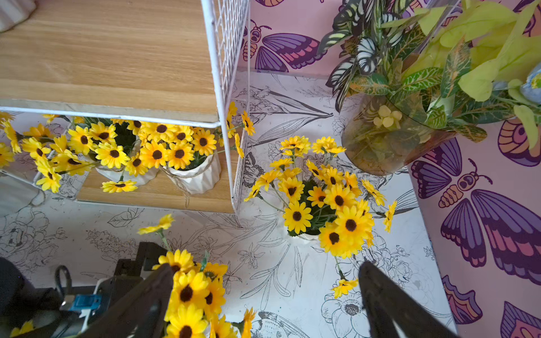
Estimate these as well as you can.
**How far does the TCP still need to travel forward to reach the level of the shelves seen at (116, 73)? Measure in mm.**
Looking down the gripper's axis, the fingertips are behind the shelves by 105 mm.

**In the gripper's camera frame: up or down to point at the shelves?**
To point right at the shelves, the image-frame shift for the gripper is up.

**left or right to line up w/ the shelves?**
In this image, the shelves sit on the gripper's left.

